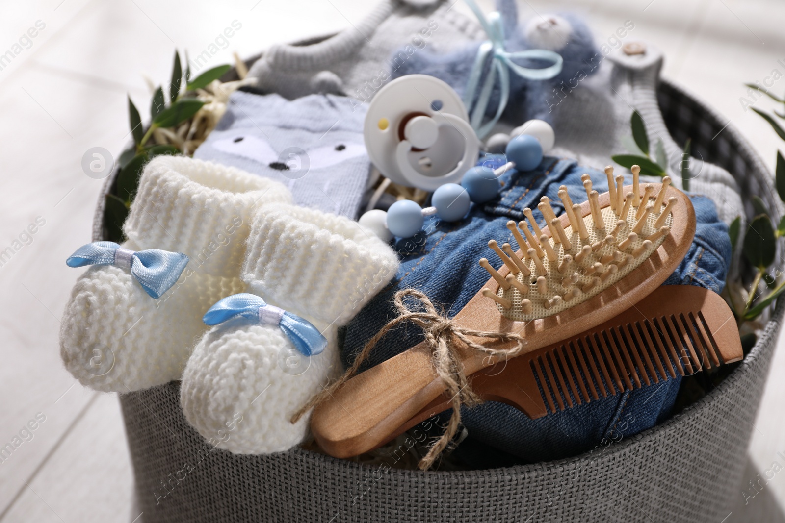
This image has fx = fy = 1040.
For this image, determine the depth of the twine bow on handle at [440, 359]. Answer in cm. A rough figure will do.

36 cm

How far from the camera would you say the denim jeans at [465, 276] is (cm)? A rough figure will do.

40 cm

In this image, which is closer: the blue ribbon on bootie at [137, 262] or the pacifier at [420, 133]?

the blue ribbon on bootie

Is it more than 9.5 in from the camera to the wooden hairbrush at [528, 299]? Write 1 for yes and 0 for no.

1

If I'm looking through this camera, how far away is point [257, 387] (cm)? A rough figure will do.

35 cm

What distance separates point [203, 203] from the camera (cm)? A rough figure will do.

38 cm

